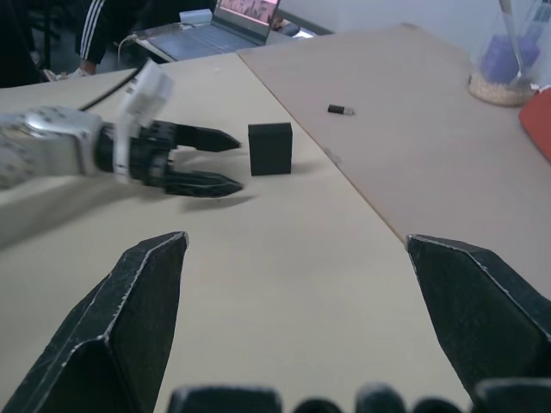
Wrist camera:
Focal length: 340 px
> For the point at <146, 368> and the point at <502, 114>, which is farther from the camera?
the point at <502, 114>
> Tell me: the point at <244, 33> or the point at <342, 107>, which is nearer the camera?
the point at <342, 107>
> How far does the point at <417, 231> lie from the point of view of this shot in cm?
31.6 centimeters
